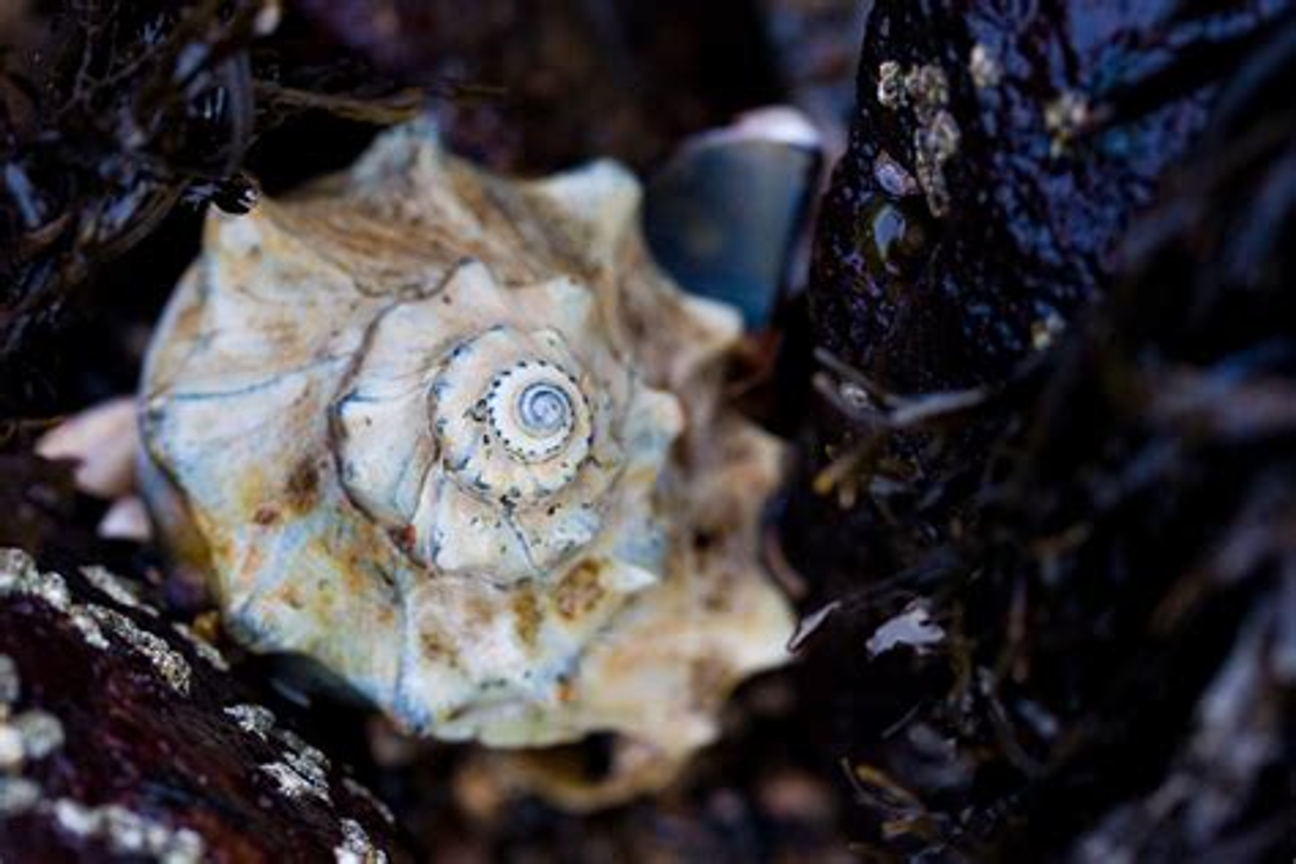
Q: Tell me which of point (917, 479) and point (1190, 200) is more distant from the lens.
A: Point (917, 479).
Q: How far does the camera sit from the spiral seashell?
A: Roughly 289 mm.
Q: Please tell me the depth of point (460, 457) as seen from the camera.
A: Roughly 289 mm.
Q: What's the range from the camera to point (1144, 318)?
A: Roughly 244 mm.
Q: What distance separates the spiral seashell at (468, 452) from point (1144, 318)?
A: Roughly 86 mm.
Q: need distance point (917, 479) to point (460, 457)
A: Roughly 55 mm.
